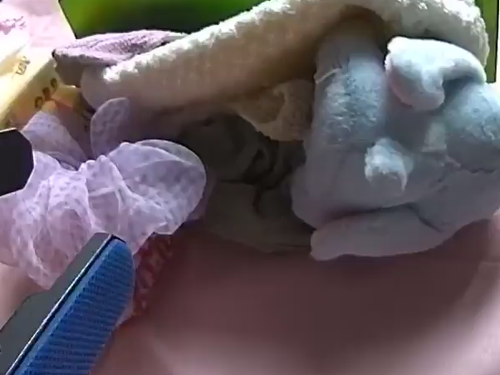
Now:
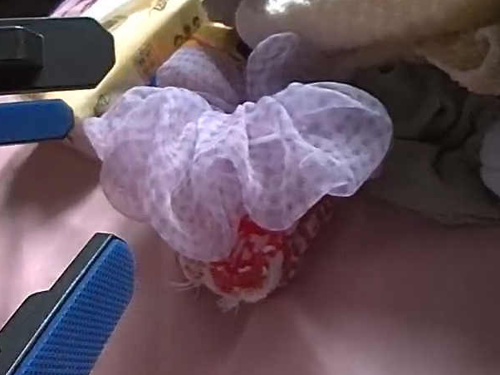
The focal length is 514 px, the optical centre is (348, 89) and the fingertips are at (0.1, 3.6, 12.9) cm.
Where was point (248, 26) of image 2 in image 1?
[91, 92]
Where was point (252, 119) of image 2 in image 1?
[92, 175]
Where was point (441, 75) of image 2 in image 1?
[250, 126]
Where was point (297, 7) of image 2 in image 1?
[128, 75]
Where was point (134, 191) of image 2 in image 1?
[5, 241]
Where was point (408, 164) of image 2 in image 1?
[232, 203]
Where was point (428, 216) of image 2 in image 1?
[250, 246]
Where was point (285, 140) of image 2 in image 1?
[117, 191]
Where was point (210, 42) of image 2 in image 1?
[66, 103]
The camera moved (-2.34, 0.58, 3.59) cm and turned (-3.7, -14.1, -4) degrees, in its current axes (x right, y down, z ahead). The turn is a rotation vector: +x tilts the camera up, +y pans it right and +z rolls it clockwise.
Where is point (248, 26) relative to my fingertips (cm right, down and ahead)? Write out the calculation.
In image 1: (91, 92)
Lens distortion: significant, but it mostly cancels in the depth
With the camera's turn undone = (91, 92) rotated by (3.7, 14.1, 4) degrees = (235, 47)
Disparity in y = 47 - 26 = 21 px
Pixels from centre = 47 - 89 = -42 px
Depth = (focal length * move down - pixels from centre * move ahead) / disparity = (514 * 0.58 - (-42) * 3.59) / 21 = (298.12 - (-150.78)) / 21 = 448.9 / 21 = 21.4 cm
Right of the camera = (x - centre x) * depth / focal length = (248 - 348) * 21.4 / 514 = -4.2 cm
Down from the camera = (y - centre y) * depth / focal length = (26 - 89) * 21.4 / 514 = -2.6 cm
Offset = (right, down, depth) - fingertips = (-4.2, -2.6, 21.4) - (0.1, 3.6, 12.9) = (-4.3, -6.2, 8.5) cm
Between the fingers? no
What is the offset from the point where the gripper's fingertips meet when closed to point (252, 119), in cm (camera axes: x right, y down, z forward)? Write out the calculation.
In image 1: (92, 175)
Lens distortion: too large to triangulate
Estimated depth ≈ 16.0 cm
Right of the camera = (x - centre x) * depth / focal length = (252 - 348) * 16.0 / 514 = -3.0 cm
Down from the camera = (y - centre y) * depth / focal length = (119 - 89) * 16.0 / 514 = 0.9 cm
Offset = (right, down, depth) - fingertips = (-3.0, 0.9, 16.0) - (0.1, 3.6, 12.9) = (-3.1, -2.7, 3.1) cm
Between the fingers? no
